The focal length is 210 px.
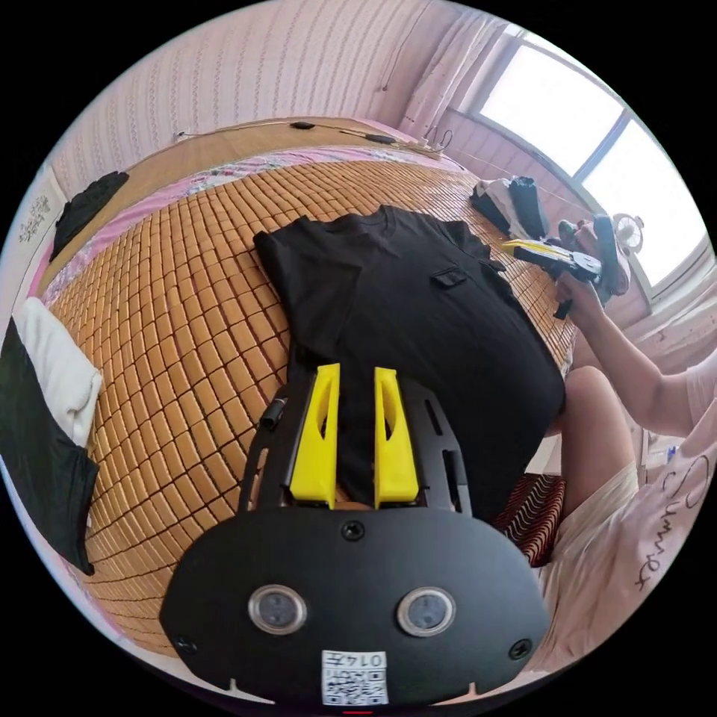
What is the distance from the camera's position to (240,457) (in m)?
0.20

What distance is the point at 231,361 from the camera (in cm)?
23.5

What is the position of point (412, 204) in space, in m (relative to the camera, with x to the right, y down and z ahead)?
(0.148, -0.455, 0.482)

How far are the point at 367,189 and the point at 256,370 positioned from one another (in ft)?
1.83

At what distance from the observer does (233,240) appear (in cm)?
30.2

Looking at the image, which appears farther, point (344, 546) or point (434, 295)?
point (434, 295)

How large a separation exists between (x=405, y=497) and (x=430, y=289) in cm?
36.3

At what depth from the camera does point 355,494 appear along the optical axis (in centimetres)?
21.4

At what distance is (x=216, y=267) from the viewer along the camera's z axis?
27.3 centimetres

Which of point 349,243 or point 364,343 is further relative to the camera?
point 349,243

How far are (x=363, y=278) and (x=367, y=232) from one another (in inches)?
4.93

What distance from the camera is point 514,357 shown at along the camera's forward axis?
1.157 ft

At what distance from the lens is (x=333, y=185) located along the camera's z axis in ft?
1.42

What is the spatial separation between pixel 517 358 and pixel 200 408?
54.0 cm

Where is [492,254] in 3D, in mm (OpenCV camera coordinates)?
(384, -321, 488)

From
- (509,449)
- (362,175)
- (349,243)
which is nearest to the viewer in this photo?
(509,449)

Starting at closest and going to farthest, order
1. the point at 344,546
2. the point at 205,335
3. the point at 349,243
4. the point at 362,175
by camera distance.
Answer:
the point at 344,546
the point at 205,335
the point at 349,243
the point at 362,175

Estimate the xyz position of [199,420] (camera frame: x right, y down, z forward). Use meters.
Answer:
(-0.194, 0.066, 0.203)

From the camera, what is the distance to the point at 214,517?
0.545ft

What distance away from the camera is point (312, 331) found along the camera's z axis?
0.27 m

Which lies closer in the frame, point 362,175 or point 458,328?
point 458,328

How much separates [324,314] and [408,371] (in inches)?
5.52

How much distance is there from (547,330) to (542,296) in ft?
0.50
